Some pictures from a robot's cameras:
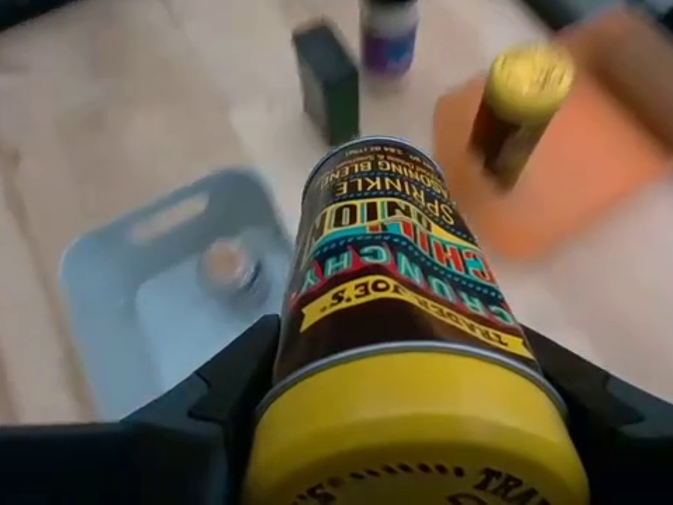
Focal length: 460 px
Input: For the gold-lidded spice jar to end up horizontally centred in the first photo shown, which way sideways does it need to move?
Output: left
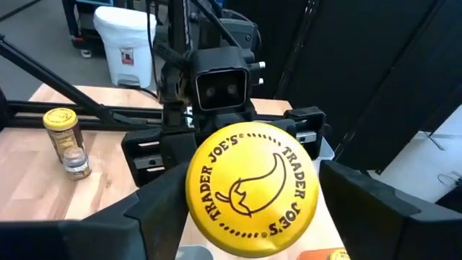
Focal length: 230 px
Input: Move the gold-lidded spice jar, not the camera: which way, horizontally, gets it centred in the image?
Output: right
